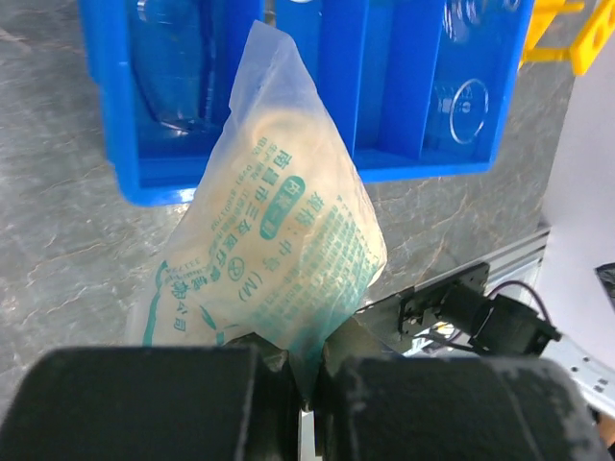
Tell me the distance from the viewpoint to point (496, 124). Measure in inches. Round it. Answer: I'd estimate 14 inches.
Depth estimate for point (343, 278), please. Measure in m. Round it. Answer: Point (343, 278) sits about 0.09 metres away.
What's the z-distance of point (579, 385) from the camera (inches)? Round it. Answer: Looks like 17 inches.
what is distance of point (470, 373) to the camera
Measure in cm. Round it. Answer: Estimated at 3 centimetres.
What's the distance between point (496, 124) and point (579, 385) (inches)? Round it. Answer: Roughly 12 inches in a straight line.
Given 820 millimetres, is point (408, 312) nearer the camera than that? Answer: yes
